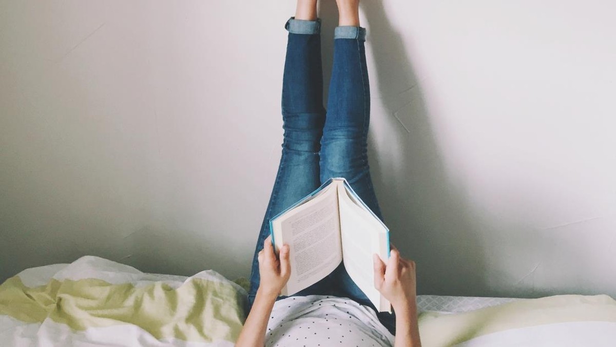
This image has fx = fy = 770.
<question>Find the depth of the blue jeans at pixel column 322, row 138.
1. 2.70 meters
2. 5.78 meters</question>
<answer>1</answer>
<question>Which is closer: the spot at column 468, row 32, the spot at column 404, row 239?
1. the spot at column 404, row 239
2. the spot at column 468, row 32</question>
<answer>2</answer>
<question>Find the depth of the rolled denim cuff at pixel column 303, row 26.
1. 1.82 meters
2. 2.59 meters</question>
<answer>2</answer>
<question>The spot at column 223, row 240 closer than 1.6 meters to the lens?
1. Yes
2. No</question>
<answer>2</answer>
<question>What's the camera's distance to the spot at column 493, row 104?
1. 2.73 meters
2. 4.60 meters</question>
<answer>1</answer>
